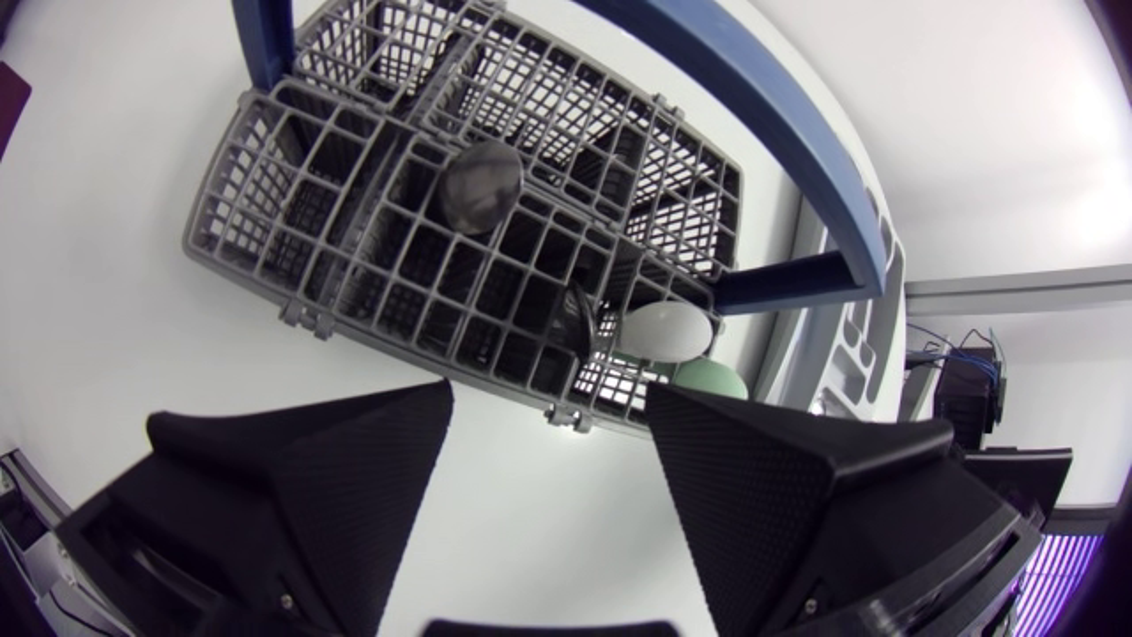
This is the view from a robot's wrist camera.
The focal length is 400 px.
Could you tell me the width of the grey spoon bowl at pixel (481, 181)? Use centimeters.
=> 3.3
So which is further, the blue handle at pixel (777, 122) or the white spoon at pixel (664, 331)?
=> white spoon
In this picture, how far from the camera is the grey spoon bowl at pixel (481, 181)? Use centimeters.
=> 12.4
